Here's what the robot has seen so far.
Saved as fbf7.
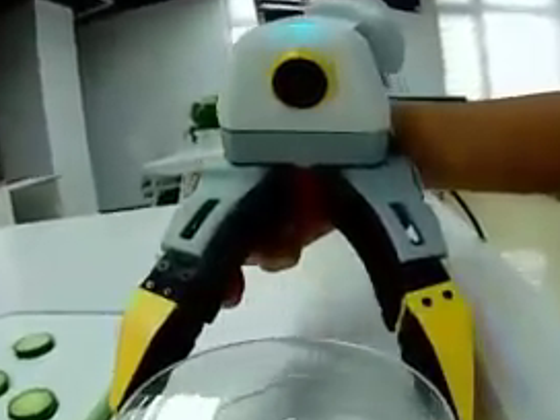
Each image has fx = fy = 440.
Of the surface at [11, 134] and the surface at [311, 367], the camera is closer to the surface at [311, 367].
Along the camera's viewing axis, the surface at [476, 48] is 420.5cm out.
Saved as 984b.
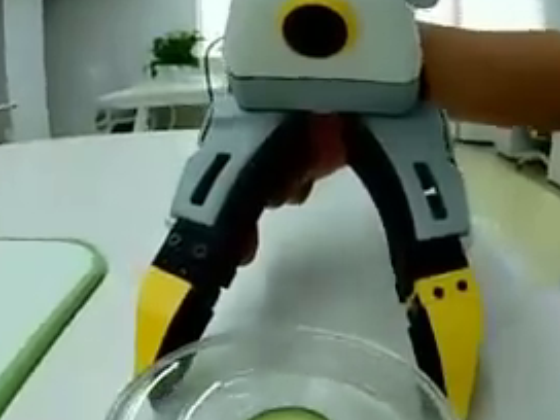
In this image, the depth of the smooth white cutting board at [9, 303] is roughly 19.5cm.
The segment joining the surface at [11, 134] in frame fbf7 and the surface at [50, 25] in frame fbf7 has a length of 119.2cm.
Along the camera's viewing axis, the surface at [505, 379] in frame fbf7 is 19.2cm out.
